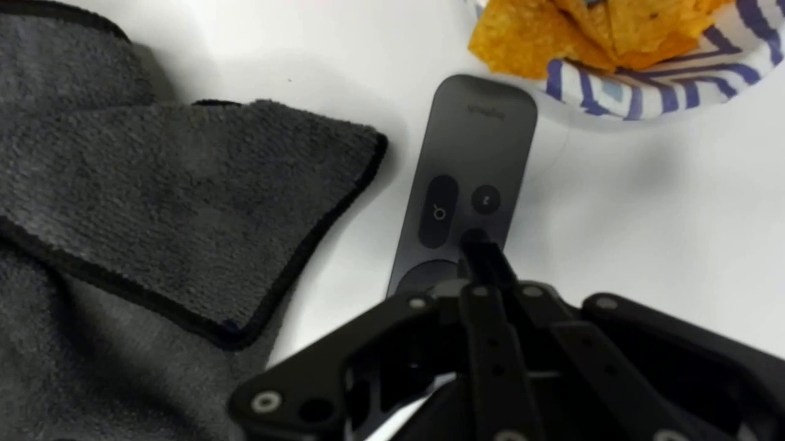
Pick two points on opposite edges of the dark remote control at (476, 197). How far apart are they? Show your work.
Physical size ≈ 4.7 cm
Opposite edges: (413, 182), (515, 207)
Size in pixels = √((515 − 413)² + (207 − 182)²) = 105 px
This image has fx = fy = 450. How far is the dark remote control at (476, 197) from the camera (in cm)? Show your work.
Depth = focal length × physical size / size in pixels = 450 × 4.7 / 105 = 20.1 cm
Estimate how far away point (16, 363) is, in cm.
14.0
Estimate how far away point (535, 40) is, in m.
0.16
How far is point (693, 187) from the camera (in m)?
0.21
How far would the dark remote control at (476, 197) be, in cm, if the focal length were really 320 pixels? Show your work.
Depth = focal length × physical size / size in pixels = 320 × 4.7 / 105 = 14.3 cm
